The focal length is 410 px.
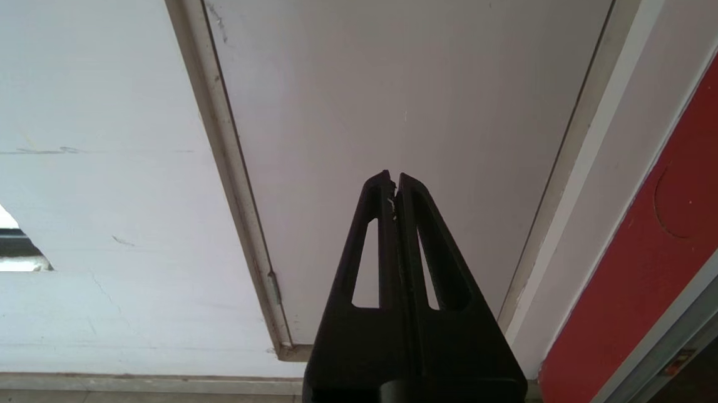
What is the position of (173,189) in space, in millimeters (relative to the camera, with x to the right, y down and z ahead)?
(-305, -20, 663)

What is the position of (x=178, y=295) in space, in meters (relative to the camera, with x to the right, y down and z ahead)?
(-0.383, 0.199, 0.852)

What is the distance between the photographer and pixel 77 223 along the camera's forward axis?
0.720 m

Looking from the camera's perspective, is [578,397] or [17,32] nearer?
[17,32]

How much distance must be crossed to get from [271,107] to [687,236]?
1.958 feet

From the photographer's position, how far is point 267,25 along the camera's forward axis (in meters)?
0.522

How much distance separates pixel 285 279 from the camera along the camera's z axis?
861 millimetres

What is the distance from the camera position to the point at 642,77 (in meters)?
0.516

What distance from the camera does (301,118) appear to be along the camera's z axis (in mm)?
608

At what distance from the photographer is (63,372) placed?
110.2 cm

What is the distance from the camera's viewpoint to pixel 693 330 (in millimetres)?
558

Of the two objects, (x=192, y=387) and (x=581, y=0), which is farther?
(x=192, y=387)

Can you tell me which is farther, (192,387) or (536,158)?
(192,387)

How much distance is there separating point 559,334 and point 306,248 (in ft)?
1.938

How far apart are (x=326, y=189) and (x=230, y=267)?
10.47 inches

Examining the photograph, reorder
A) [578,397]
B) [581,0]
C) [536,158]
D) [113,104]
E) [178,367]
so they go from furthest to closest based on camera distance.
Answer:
1. [178,367]
2. [578,397]
3. [536,158]
4. [113,104]
5. [581,0]

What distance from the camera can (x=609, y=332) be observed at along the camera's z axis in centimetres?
70.2

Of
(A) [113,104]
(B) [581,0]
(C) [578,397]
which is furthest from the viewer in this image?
(C) [578,397]

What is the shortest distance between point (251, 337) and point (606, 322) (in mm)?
745

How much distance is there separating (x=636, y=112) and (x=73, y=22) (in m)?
0.737

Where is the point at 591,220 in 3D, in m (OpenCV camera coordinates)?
(0.390, 0.033, 0.677)

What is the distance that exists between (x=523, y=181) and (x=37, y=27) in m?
0.719

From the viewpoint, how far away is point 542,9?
503mm
